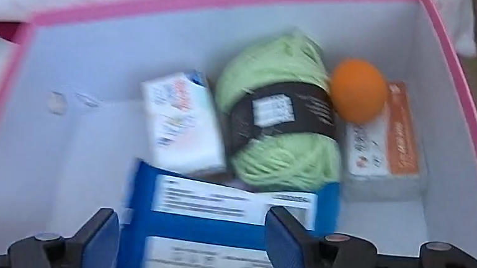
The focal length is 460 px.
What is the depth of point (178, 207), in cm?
25.7
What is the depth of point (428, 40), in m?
0.268
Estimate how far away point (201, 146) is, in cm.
28.7
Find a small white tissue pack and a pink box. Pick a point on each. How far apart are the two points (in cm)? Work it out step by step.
Small white tissue pack: at (179, 119), depth ≈ 30.4 cm
Pink box: at (468, 112), depth ≈ 21.2 cm
Difference in the image plane ≈ 15.3 cm
Depth difference = 30.4 − 21.2 = 9.2 cm
Distance = √(difference in the image plane² + depth difference²) = √(15.3² + 9.2²) = 17.9 cm
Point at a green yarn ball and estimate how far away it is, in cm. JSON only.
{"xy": [278, 119], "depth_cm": 27.0}
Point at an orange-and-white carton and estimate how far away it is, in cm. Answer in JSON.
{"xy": [384, 151], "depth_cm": 28.6}
